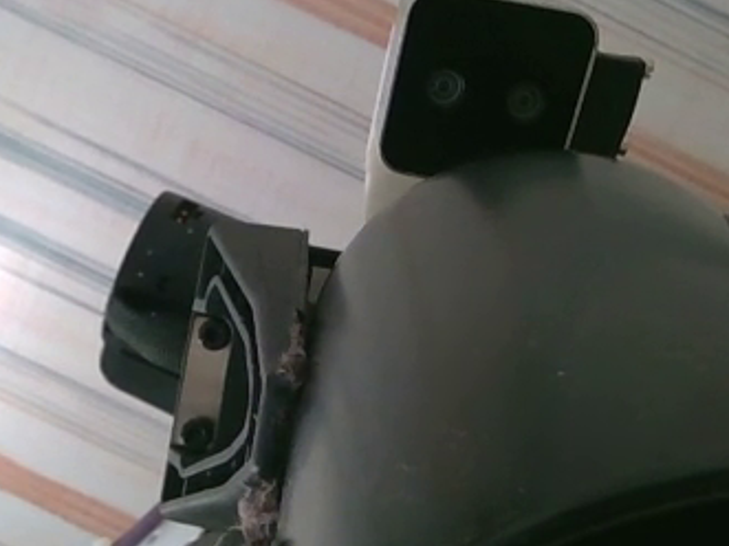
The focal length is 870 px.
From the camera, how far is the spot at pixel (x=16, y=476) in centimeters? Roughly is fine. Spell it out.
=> eighty centimetres
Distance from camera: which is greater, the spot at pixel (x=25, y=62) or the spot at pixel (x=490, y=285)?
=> the spot at pixel (x=25, y=62)
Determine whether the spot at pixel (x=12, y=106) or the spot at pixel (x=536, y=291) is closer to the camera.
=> the spot at pixel (x=536, y=291)
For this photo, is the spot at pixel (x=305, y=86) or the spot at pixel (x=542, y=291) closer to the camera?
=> the spot at pixel (x=542, y=291)
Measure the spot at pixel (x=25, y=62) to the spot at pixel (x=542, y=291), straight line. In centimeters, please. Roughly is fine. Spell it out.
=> seventy-one centimetres
